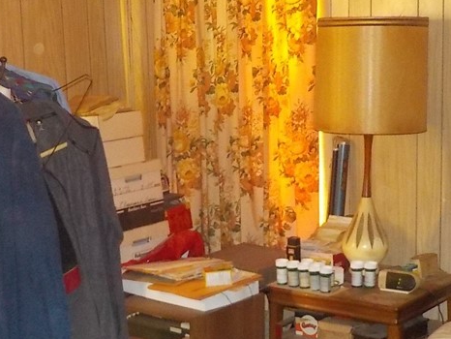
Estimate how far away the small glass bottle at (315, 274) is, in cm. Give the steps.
Edges: (316, 261), (313, 290)
True span ≈ 10.8 cm
Apparent span = sqrt((316 - 313)^2 + (290 - 261)^2) = 29 px
Focal length ≈ 860 px
Distance from the camera = focal length * true span / apparent span = 860 * 10.8 / 29 = 320.3 cm
